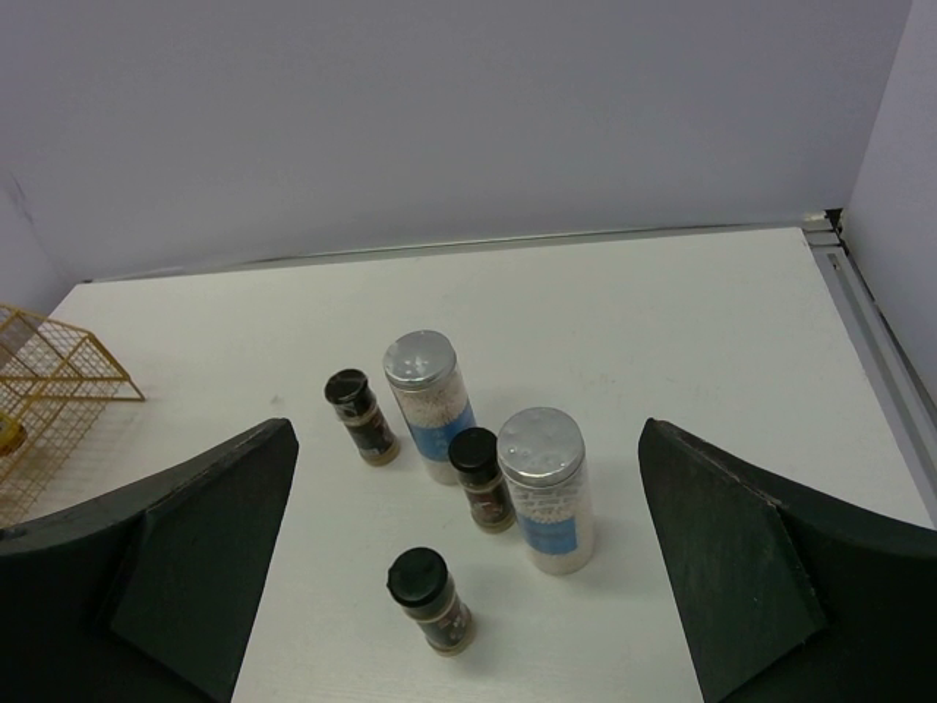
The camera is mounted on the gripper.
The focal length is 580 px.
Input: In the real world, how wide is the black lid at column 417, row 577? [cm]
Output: Approx. 3.9 cm
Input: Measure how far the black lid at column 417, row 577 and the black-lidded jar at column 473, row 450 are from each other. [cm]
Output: Approx. 10.3 cm
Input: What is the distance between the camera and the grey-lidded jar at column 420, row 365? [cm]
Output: Approx. 45.1 cm
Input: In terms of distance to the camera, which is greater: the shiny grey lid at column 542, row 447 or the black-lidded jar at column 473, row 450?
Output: The black-lidded jar
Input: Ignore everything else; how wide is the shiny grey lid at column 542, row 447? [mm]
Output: Approx. 56 mm
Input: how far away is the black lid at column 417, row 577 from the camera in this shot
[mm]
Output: Approx. 377 mm
